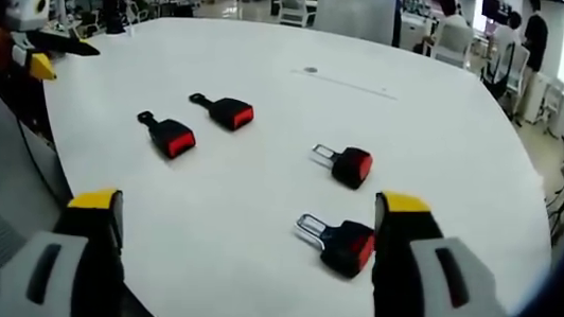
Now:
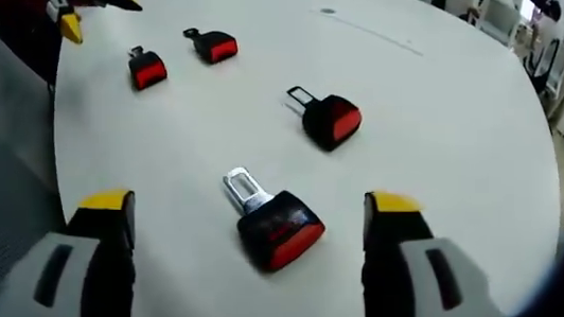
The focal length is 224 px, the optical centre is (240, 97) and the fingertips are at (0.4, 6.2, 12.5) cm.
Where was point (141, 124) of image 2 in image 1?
[190, 192]
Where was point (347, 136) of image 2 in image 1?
[366, 175]
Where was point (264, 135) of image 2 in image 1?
[305, 185]
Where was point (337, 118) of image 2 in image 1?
[360, 164]
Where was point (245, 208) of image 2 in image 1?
[321, 238]
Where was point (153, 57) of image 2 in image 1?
[181, 128]
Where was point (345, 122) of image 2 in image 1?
[365, 165]
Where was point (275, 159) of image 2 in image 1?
[321, 202]
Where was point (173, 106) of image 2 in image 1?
[215, 172]
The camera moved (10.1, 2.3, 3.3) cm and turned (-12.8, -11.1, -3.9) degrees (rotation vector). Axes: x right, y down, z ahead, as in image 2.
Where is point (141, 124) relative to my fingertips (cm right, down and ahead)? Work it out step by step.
In image 1: (190, 192)
Lens distortion: small
Corrected for the turn = (190, 192) rotated by (12.8, 11.1, 3.9) degrees = (232, 134)
Shift in x = 232 − 141 = 91 px
Pixels from centre = 232 − 240 = -8 px
Depth = (focal length × move right − pixels from centre × move ahead) / shift = (224 × 10.1 − (-8) × 3.3) / 91 = (2262.4 − (-26.4)) / 91 = 2288.8 / 91 = 25.2 cm
Right of the camera ≈ -12.0 cm
Down from the camera ≈ 3.3 cm
Offset = (right, down, depth) − fingertips = (-12.0, 3.3, 25.2) − (0.4, 6.2, 12.5) = (-12.4, -2.9, 12.7) cm
Between the fingers? no
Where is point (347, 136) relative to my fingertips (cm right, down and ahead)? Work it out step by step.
In image 1: (366, 175)
Lens distortion: too large to triangulate
Depth by eye ≈ 19.6 cm
Right of the camera ≈ 10.3 cm
Down from the camera ≈ 3.8 cm
Offset = (right, down, depth) − fingertips = (10.3, 3.8, 19.6) − (0.4, 6.2, 12.5) = (9.9, -2.4, 7.1) cm
Between the fingers? no
